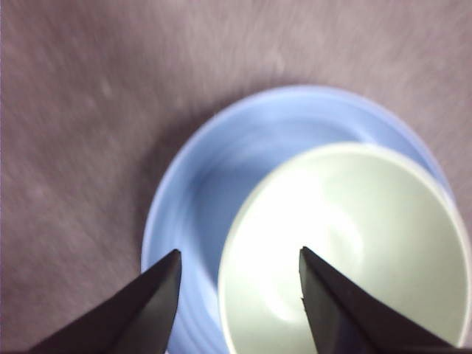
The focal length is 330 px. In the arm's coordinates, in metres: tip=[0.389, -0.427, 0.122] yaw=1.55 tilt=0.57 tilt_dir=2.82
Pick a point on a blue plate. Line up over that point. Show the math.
Blue plate: pixel (192, 214)
Spot straight below the gripper: (229, 254)
Offset right in the image ≈ -0.015 m
Offset up in the image ≈ 0.021 m
Image right, in the arm's axes = (cos(yaw), sin(yaw)) = (cos(1.55), sin(1.55)) = (0.021, 1.000)
Image up, in the arm's axes = (-sin(yaw), cos(yaw)) = (-1.000, 0.021)
Move = offset right × image right + offset up × image up = -0.015 × (0.021, 1.000) + 0.021 × (-1.000, 0.021) = (-0.021, -0.015) m
New position = tip + move = (0.389, -0.427) + (-0.021, -0.015) = (0.368, -0.442) m
Distance to move = √((-0.021)² + (-0.015)²) = 0.026 m
Lined up to begin with (within 0.02 m)? 0.026 ≥ 0.02, so no
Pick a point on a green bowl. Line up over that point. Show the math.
Green bowl: pixel (347, 243)
Spot straight below the gripper: (229, 254)
Offset right in the image ≈ 0.087 m
Offset up in the image ≈ 0.005 m
Image right, in the arm's axes = (cos(yaw), sin(yaw)) = (cos(1.55), sin(1.55)) = (0.021, 1.000)
Image up, in the arm's axes = (-sin(yaw), cos(yaw)) = (-1.000, 0.021)
Move = offset right × image right + offset up × image up = 0.087 × (0.021, 1.000) + 0.005 × (-1.000, 0.021) = (-0.003, 0.087) m
New position = tip + move = (0.389, -0.427) + (-0.003, 0.087) = (0.386, -0.340) m
Distance to move = √((-0.003)² + 0.087²) = 0.087 m
Lined up to begin with (within 0.02 m)? 0.087 ≥ 0.02, so no
